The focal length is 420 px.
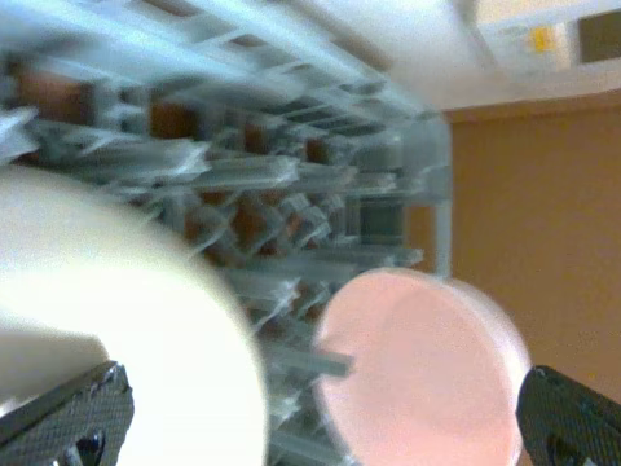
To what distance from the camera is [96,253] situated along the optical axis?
4.22 inches

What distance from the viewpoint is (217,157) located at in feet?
0.818

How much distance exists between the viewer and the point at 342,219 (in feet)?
1.210

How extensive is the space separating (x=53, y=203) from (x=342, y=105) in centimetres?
19.9

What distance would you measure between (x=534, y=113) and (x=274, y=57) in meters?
0.382

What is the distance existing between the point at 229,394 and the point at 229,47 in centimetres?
13.6

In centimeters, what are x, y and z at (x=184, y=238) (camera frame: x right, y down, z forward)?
(-6.9, 0.3, 23.2)

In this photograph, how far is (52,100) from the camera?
17.8cm

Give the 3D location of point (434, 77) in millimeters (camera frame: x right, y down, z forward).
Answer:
(115, -145, 385)

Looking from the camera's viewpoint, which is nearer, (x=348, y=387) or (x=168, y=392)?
(x=168, y=392)

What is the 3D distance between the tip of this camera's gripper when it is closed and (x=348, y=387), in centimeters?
15.0

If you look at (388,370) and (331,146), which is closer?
(388,370)

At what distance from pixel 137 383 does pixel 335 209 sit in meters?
0.273

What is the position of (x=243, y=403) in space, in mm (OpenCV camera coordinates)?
(-23, 58, 143)

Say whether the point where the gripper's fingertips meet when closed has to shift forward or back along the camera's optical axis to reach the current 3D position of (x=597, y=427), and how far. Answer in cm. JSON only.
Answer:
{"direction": "back", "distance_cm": 2.7}

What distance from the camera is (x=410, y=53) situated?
33.5 centimetres

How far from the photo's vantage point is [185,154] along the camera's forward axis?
13.7cm

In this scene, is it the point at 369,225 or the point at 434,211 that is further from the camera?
the point at 369,225

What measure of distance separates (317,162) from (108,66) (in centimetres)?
19.2

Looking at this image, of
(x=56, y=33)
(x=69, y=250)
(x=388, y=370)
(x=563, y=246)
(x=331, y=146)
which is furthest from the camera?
(x=563, y=246)

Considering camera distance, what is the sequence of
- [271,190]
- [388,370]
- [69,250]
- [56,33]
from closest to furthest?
[69,250] → [56,33] → [388,370] → [271,190]

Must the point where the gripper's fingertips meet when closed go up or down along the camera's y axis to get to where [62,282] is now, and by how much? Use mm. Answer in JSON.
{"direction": "up", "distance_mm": 23}

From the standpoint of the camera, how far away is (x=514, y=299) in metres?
0.472

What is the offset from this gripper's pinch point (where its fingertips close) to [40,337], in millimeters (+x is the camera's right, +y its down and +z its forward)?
(-63, -11, 0)

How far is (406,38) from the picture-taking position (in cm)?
30.9

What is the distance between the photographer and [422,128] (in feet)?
1.133

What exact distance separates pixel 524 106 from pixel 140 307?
46.7cm
